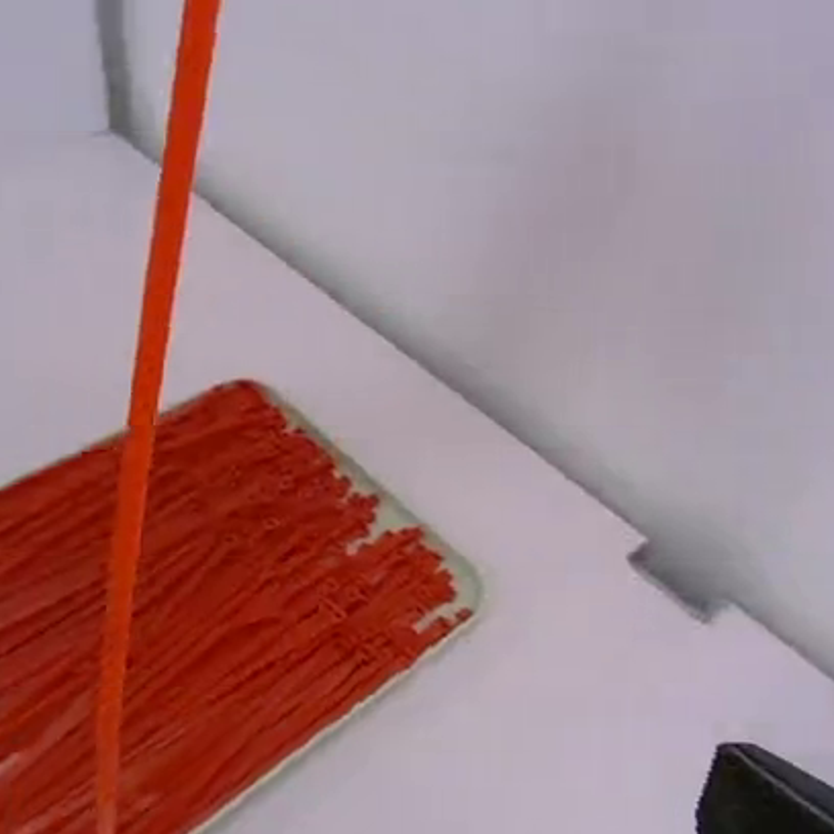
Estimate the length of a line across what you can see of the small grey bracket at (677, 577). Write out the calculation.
Real size ≈ 6.4 cm
Edges: (640, 548), (719, 610)
Apparent size = √((719 − 640)² + (610 − 548)²) = 100 px
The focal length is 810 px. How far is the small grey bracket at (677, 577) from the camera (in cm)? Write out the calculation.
Depth = focal length × real size ÷ apparent size = 810 × 6.4 ÷ 100 = 51.8 cm
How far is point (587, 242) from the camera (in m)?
0.520
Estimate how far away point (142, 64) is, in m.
0.815
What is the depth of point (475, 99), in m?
0.538
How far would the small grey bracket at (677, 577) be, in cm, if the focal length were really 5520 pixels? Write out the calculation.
Depth = focal length × real size ÷ apparent size = 5520 × 6.4 ÷ 100 = 353.3 cm
